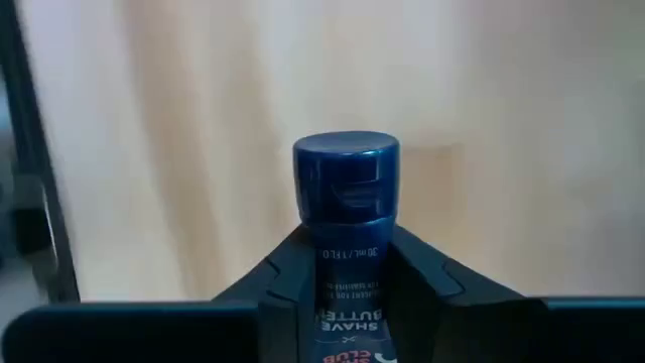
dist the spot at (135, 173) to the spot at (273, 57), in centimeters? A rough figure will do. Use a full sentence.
The direct distance between the spot at (135, 173) and the spot at (273, 57) works out to 10 centimeters.
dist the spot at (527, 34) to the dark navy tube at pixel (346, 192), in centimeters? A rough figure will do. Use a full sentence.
The direct distance between the spot at (527, 34) and the dark navy tube at pixel (346, 192) works out to 14 centimeters.
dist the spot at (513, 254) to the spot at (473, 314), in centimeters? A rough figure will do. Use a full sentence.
The direct distance between the spot at (513, 254) and the spot at (473, 314) works out to 13 centimeters.
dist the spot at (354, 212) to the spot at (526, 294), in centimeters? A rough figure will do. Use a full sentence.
The direct distance between the spot at (354, 212) and the spot at (526, 294) works out to 14 centimeters.
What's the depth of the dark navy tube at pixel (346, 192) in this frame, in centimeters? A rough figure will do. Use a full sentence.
The range from the camera to the dark navy tube at pixel (346, 192) is 7 centimeters.
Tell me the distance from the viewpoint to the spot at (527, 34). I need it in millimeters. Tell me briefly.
The spot at (527, 34) sits 155 millimeters from the camera.
